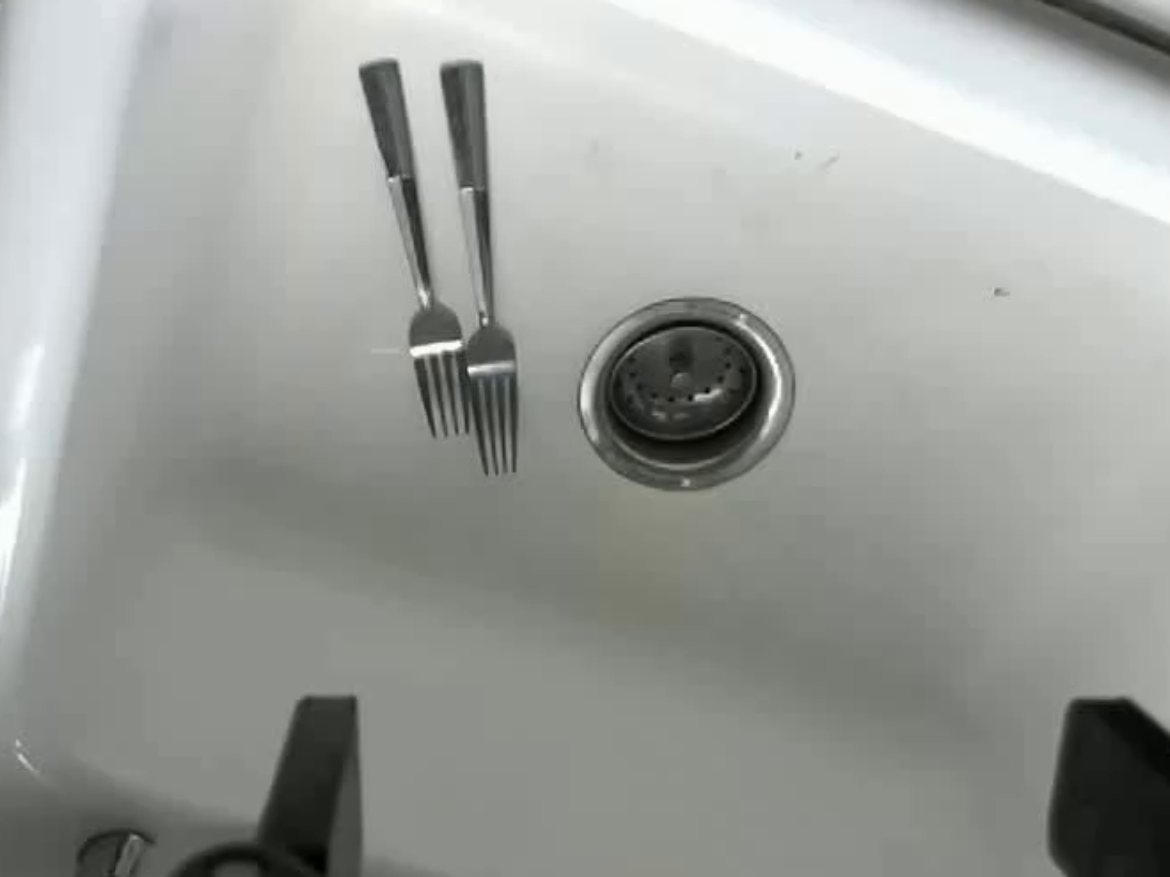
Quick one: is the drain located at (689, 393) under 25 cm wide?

yes

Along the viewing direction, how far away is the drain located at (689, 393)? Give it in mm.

The camera is 701 mm from the drain located at (689, 393).

